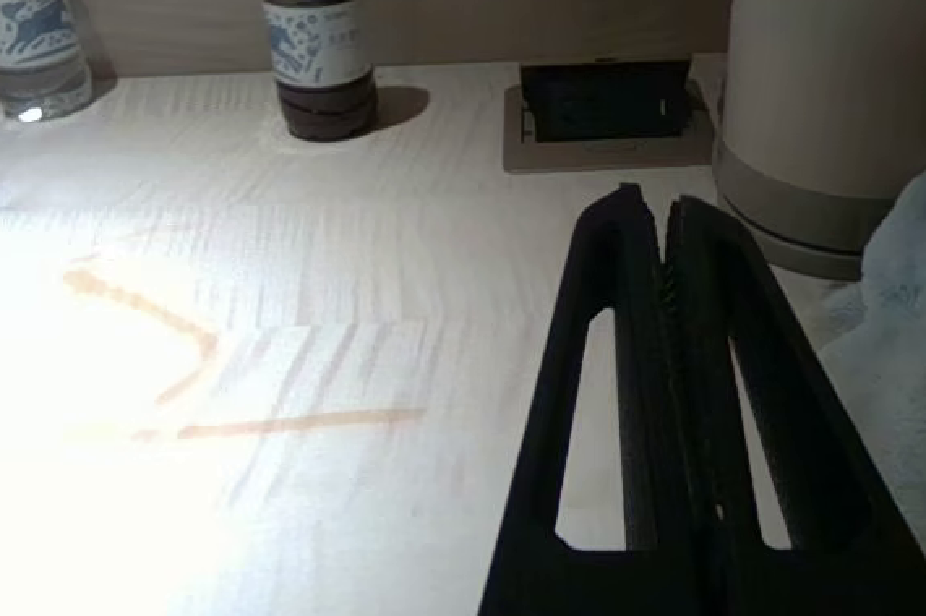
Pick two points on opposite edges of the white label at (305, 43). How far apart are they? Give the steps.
Physical size ≈ 5.3 cm
Edge pixels: (271, 49), (358, 36)
Size in pixels = √((358 − 271)² + (49 − 36)²) = 88 px
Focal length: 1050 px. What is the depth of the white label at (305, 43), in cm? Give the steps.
Depth = focal length × physical size / size in pixels = 1050 × 5.3 / 88 = 63.2 cm
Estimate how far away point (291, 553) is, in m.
0.397
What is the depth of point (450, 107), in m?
0.708
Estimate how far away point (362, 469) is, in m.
0.432
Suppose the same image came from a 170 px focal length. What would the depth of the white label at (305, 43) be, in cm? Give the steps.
Depth = focal length × physical size / size in pixels = 170 × 5.3 / 88 = 10.2 cm
